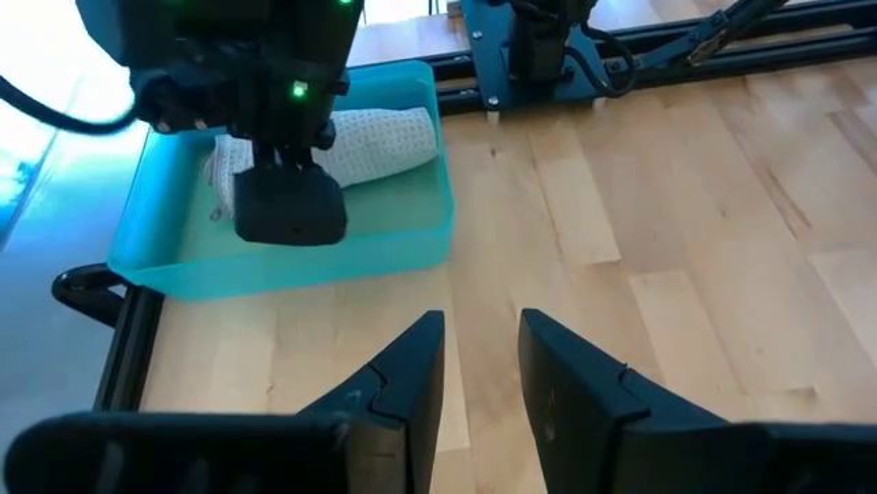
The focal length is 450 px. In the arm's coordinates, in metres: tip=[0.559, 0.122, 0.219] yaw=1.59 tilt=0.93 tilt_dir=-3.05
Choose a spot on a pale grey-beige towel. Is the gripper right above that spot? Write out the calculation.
Pale grey-beige towel: pixel (370, 144)
Where the gripper would land: (493, 461)
Error right in the image ~ -0.087 m
Error up in the image ~ 0.234 m
Image right, in the arm's axes = (cos(yaw), sin(yaw)) = (cos(1.59), sin(1.59)) = (-0.019, 1.000)
Image up, in the arm's axes = (-sin(yaw), cos(yaw)) = (-1.000, -0.019)
Move = error right * image right + error up * image up = -0.087 * (-0.019, 1.000) + 0.234 * (-1.000, -0.019) = (-0.232, -0.091) m
New position = tip + move = (0.559, 0.122) + (-0.232, -0.091) = (0.327, 0.031) m
Distance to move = sqrt((-0.232)**2 + (-0.091)**2) = 0.249 m
Lined up (within 0.02 m)? 0.249 >= 0.02, so no
